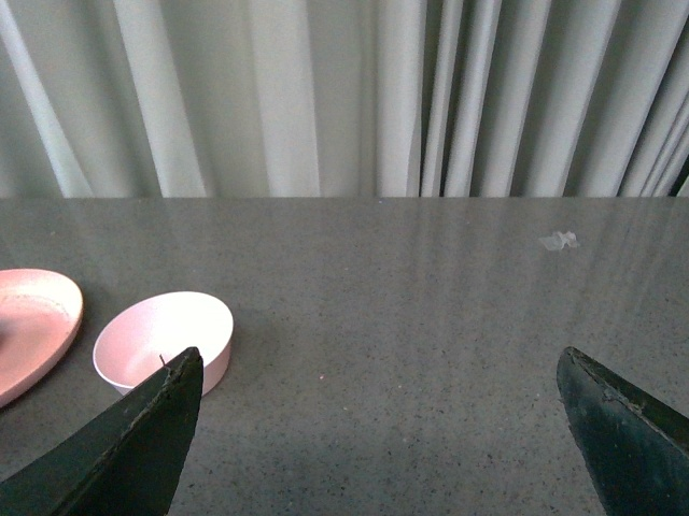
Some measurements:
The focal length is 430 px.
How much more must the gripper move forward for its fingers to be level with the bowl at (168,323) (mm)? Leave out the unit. 262
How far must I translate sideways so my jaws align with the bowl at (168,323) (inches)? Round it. left by 7
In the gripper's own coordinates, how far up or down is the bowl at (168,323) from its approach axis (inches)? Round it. down by 8
